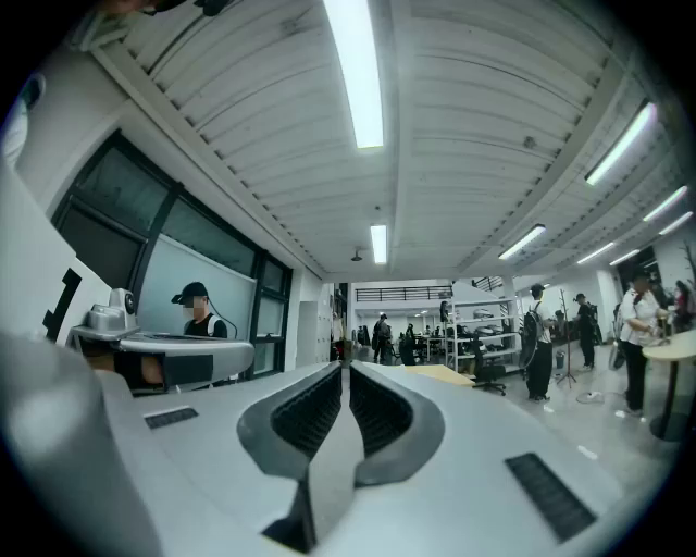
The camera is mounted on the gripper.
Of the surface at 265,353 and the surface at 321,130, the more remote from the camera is the surface at 265,353.
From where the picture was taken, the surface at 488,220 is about 1.97 metres away.
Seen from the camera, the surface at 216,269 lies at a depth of 1.82 metres.
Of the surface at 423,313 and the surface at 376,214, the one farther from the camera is the surface at 423,313.
